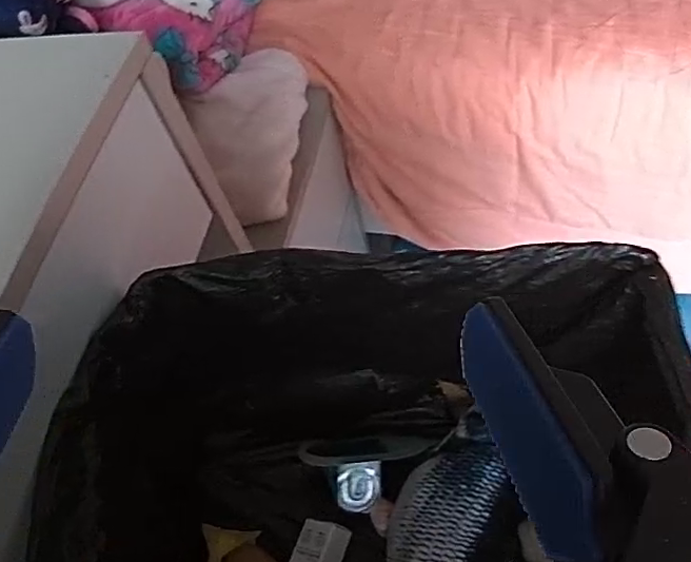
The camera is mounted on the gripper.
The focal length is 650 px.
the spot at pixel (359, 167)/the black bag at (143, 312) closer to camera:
The black bag at (143, 312).
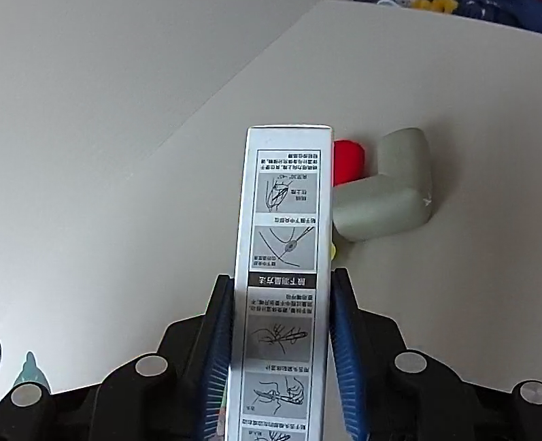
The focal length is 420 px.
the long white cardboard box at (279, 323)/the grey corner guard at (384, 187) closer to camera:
The long white cardboard box.
